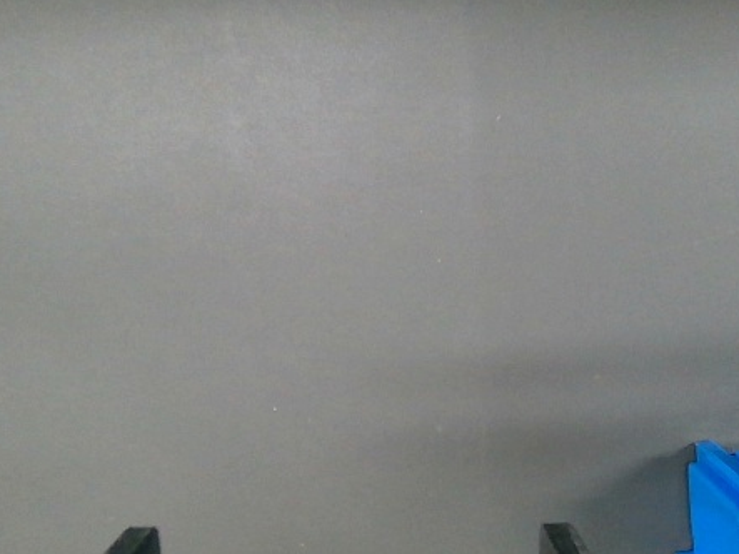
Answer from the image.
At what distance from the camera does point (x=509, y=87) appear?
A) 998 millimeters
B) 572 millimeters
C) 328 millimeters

B

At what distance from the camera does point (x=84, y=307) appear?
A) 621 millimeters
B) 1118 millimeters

A

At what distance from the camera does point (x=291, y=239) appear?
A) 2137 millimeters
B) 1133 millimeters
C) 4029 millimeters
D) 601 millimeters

D

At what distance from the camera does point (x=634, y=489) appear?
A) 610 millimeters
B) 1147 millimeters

A

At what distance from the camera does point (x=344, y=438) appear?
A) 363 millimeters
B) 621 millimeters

B

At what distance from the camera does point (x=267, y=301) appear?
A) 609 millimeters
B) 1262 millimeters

A

